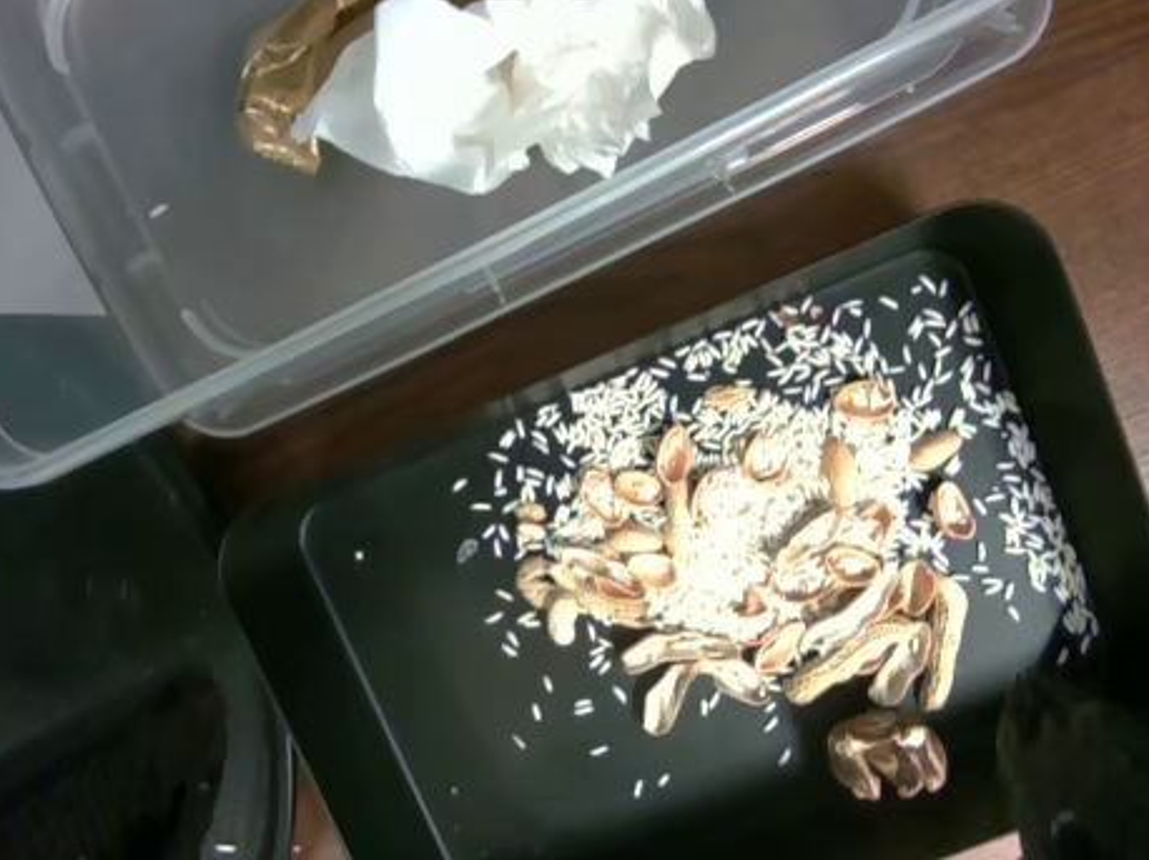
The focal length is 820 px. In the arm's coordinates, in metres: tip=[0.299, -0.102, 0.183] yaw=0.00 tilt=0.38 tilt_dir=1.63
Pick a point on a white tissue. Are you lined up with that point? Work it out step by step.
White tissue: at (540, 68)
Going straight down, the gripper lands at: (622, 479)
Gap right in the image ≈ -0.022 m
Gap up in the image ≈ 0.117 m
Image right, in the arm's axes = (cos(yaw), sin(yaw)) = (cos(0.00), sin(0.00)) = (1.000, 0.000)
Image up, in the arm's axes = (-sin(yaw), cos(yaw)) = (0.000, 1.000)
Move = gap right × image right + gap up × image up = -0.022 × (1.000, 0.000) + 0.117 × (0.000, 1.000) = (-0.022, 0.117) m
Goal = tip + move = (0.299, -0.102) + (-0.022, 0.117) = (0.277, 0.015) m
Length of the move = √((-0.022)² + 0.117²) = 0.119 m
Lined up (within 0.02 m)? 0.119 ≥ 0.02, so no
